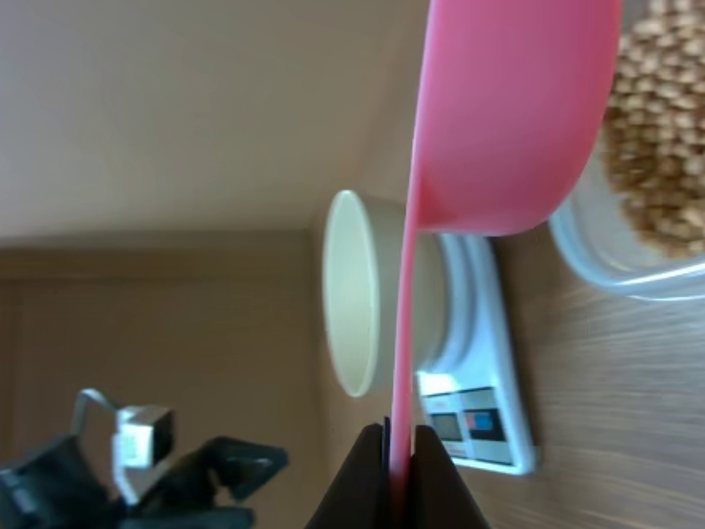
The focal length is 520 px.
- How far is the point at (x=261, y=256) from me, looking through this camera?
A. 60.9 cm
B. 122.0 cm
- B. 122.0 cm
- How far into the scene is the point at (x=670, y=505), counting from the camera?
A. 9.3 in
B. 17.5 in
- A. 9.3 in
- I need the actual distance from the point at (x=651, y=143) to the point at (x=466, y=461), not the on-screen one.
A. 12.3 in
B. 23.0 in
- A. 12.3 in
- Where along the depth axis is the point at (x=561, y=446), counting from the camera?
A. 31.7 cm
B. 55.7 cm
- A. 31.7 cm
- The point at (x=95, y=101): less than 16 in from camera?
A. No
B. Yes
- A. No
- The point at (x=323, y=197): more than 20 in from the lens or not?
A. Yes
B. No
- A. Yes
